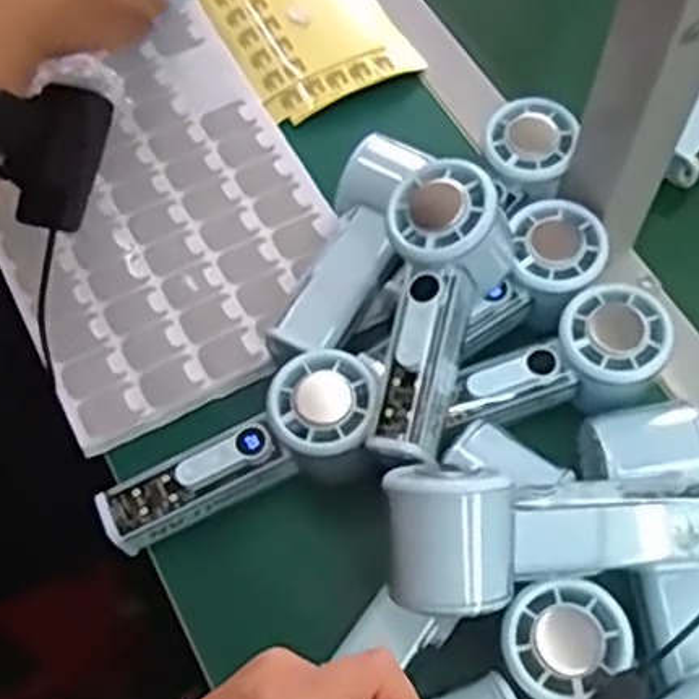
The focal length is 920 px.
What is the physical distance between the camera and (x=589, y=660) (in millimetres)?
402

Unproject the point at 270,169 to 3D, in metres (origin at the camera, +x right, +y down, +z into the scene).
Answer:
(-0.051, -0.115, 0.595)

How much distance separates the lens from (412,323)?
45.5 cm

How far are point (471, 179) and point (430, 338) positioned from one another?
8.4cm

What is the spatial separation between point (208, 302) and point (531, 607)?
26.0 cm

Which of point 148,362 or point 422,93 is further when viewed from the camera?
point 422,93

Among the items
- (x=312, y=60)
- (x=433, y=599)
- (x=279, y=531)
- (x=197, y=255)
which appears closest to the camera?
(x=433, y=599)

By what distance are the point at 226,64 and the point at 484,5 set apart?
62.8 cm

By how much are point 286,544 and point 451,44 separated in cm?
84.8

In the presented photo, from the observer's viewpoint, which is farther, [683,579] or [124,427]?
[124,427]

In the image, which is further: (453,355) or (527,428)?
(527,428)

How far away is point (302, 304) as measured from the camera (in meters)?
0.515

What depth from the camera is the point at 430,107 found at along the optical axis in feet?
2.149

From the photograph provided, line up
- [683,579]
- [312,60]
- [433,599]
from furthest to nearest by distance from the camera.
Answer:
[312,60], [683,579], [433,599]

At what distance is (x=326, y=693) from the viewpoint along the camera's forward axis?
12.44 inches

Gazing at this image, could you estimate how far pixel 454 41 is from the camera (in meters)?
1.182

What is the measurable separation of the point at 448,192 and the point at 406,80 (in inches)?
7.99

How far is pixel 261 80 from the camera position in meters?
0.642

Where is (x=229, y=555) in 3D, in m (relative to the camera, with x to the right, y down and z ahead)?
(-0.066, 0.114, 0.504)

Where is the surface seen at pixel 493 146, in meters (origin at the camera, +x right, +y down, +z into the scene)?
(0.085, -0.119, 0.546)

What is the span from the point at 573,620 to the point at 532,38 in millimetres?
937

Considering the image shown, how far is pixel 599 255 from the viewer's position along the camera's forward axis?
0.507 m

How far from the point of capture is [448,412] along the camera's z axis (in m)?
0.471
